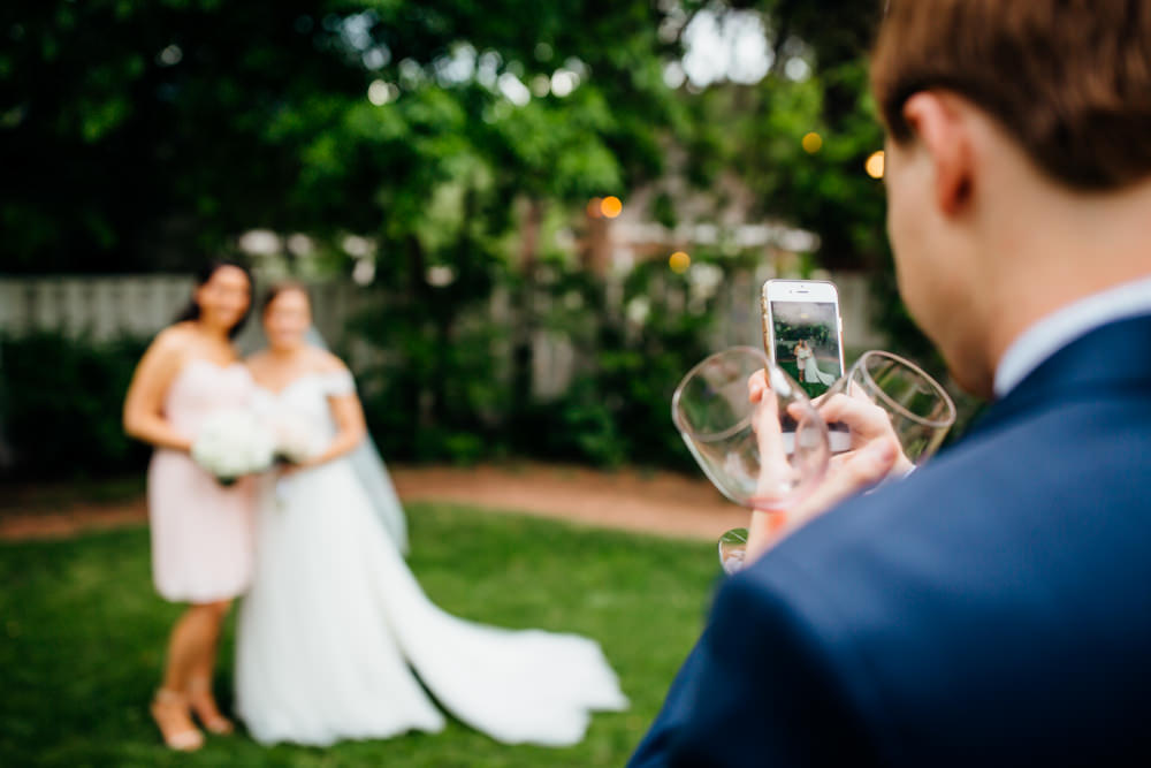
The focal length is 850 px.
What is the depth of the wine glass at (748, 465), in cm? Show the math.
Edges: (718, 351), (779, 533)
Physical size ≈ 20.7 cm
Size in the image = √((779 - 718)² + (533 - 351)²) = 192 px
Distance from the camera = focal length × physical size / size in the image = 850 × 20.7 / 192 = 91.6 cm
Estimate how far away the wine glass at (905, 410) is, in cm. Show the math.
Edges: (848, 372), (943, 440)
Physical size ≈ 14.1 cm
Size in the image = √((943 - 848)² + (440 - 372)²) = 117 px
Distance from the camera = focal length × physical size / size in the image = 850 × 14.1 / 117 = 102.4 cm
